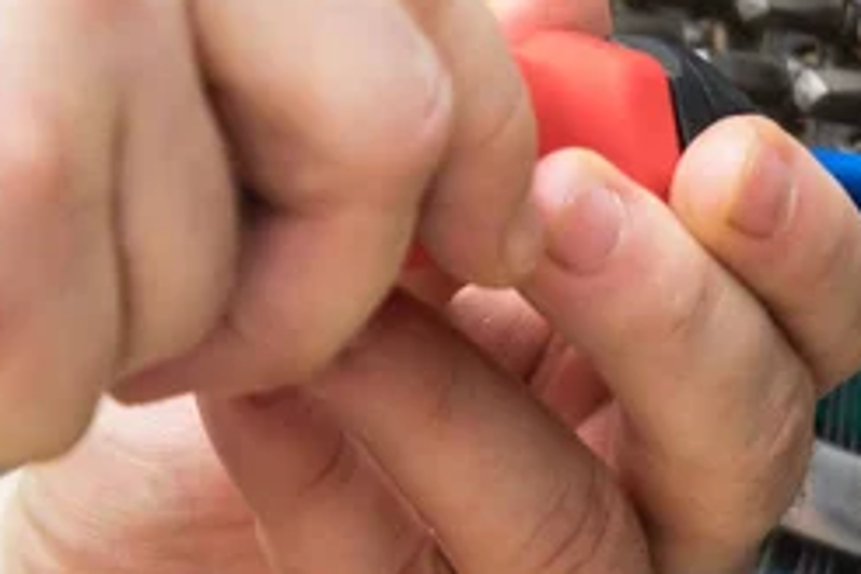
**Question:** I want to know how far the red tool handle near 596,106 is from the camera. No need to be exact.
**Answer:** 21 in.

